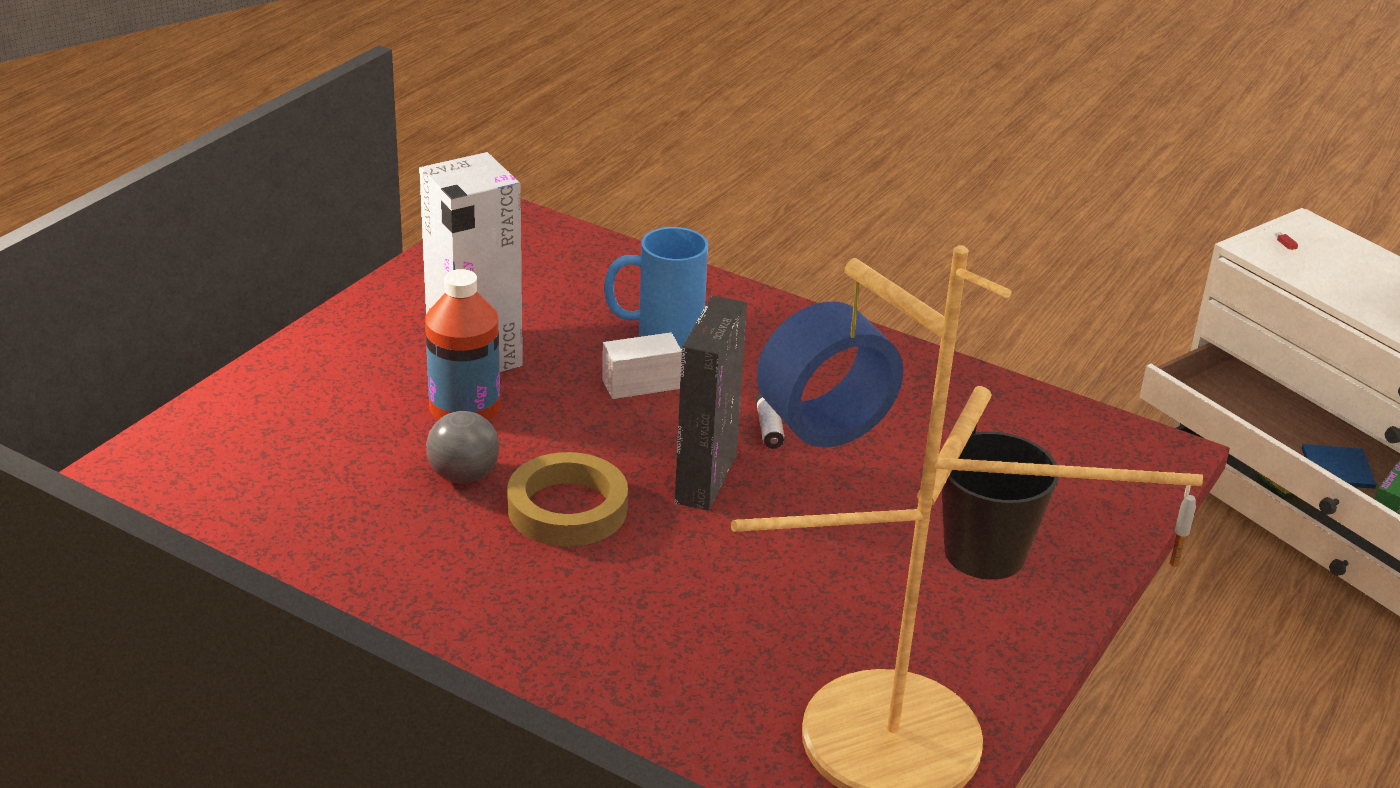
The cup at <991, 523> closer than 0.84 metres to the lens? No
What's the distance to the bottle at <462, 350> from the camera position? 1.74 metres
Could you estimate how much farther the block at <641, 365> is from the camera than the surface at <876, 407>? 0.45 metres
What is the distance between the camera and the surface at <675, 301>? 1.87 metres
Nearer to camera: the surface at <748, 395>, or the surface at <956, 697>? The surface at <956, 697>
